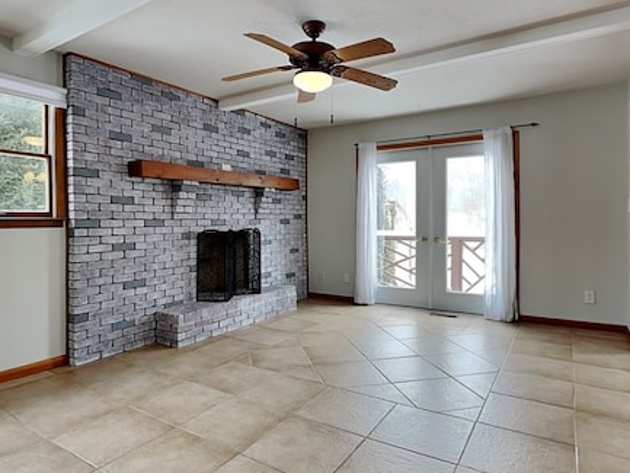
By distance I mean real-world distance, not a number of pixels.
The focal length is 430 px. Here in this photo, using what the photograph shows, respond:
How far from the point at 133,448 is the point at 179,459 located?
0.90ft

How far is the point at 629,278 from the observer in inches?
163

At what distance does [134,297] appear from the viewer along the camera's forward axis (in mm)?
3788

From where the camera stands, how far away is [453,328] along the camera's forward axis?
177 inches

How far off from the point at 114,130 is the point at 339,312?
316cm

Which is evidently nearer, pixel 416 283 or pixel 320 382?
pixel 320 382

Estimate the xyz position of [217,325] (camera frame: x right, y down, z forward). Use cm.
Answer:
(-96, 87, 421)

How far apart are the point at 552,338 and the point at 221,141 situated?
388 cm

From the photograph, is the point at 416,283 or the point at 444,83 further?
the point at 416,283

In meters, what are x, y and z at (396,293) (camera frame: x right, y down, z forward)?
(1.05, 0.73, 5.63)

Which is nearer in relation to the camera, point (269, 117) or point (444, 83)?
point (444, 83)

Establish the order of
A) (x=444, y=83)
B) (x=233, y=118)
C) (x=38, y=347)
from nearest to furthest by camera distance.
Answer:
(x=38, y=347)
(x=444, y=83)
(x=233, y=118)

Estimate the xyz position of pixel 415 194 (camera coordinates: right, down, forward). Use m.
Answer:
(1.24, -0.52, 5.43)

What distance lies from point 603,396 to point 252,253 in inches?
140

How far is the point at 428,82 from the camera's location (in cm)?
410

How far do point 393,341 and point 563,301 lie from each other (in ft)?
6.51

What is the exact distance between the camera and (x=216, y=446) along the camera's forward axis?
2.15 metres

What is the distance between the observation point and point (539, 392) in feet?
9.29

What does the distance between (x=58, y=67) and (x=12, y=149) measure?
28.9 inches

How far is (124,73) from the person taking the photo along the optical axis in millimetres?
3709

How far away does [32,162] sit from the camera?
3.24m

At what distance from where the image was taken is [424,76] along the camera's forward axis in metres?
3.94

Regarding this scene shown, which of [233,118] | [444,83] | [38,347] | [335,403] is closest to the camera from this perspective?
[335,403]
